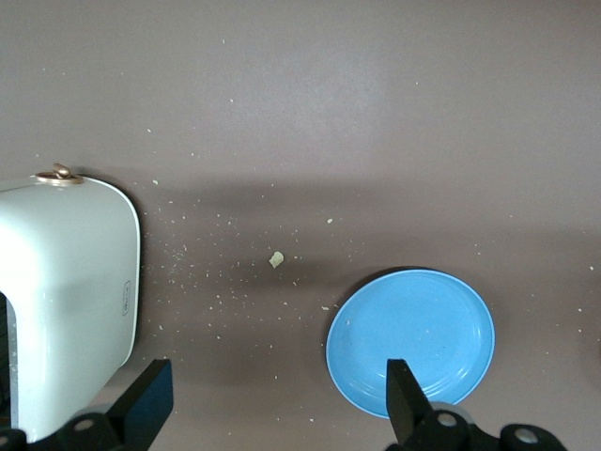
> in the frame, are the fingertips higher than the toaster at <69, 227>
no
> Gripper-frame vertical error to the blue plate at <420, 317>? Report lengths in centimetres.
7 centimetres down
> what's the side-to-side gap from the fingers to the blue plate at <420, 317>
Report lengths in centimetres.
15 centimetres right
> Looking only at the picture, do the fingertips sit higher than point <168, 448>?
yes
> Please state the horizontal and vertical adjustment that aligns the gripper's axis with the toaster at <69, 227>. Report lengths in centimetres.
18 centimetres left / 5 centimetres up
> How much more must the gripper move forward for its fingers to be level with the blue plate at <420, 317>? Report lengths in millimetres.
265 millimetres
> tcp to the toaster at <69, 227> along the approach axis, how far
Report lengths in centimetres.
13 centimetres
